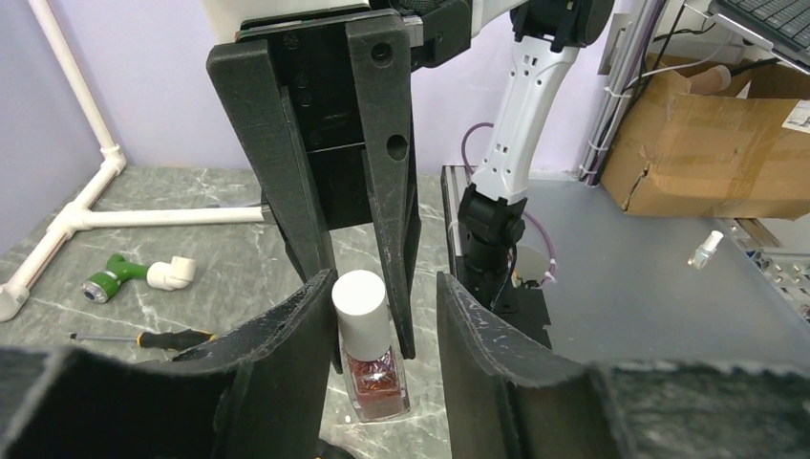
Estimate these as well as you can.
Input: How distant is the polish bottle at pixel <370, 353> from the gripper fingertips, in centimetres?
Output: 2.8 centimetres
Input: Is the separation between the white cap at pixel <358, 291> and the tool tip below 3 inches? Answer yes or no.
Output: yes
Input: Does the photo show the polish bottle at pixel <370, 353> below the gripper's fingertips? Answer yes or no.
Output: yes
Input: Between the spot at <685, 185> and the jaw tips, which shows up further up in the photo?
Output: the spot at <685, 185>
